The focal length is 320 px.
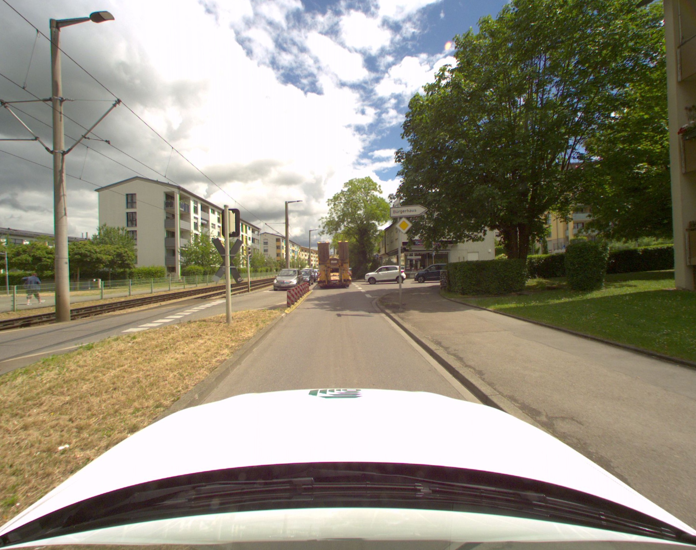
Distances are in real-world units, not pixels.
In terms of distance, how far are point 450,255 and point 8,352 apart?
34.3 meters

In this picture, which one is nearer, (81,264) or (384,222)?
(81,264)

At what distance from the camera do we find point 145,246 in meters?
45.6

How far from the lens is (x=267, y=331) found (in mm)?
7418

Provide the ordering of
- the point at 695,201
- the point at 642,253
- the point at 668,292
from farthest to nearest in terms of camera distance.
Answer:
the point at 642,253 → the point at 695,201 → the point at 668,292

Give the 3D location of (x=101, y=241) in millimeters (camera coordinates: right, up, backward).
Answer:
(-28334, 3783, -35202)

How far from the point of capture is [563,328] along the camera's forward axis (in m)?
6.78

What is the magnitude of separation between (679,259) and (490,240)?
84.5 ft

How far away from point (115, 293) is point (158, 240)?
85.8ft

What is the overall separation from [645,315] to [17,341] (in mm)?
13878

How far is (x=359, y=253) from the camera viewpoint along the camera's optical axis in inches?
1623

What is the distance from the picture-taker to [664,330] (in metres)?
5.82

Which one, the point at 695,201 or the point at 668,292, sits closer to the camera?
the point at 668,292

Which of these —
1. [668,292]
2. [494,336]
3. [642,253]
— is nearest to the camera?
[494,336]

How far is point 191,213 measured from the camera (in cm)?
5010

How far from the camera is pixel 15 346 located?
622cm

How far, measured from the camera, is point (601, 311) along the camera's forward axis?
26.4 ft

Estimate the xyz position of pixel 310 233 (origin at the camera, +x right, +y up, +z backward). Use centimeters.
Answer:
(-815, 877, -6721)

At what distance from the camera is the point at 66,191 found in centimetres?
973

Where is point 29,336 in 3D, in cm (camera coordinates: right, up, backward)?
(-766, -145, -733)

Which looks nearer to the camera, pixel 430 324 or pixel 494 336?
pixel 494 336

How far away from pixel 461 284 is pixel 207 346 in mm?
10898

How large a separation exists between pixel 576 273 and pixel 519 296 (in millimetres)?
1859
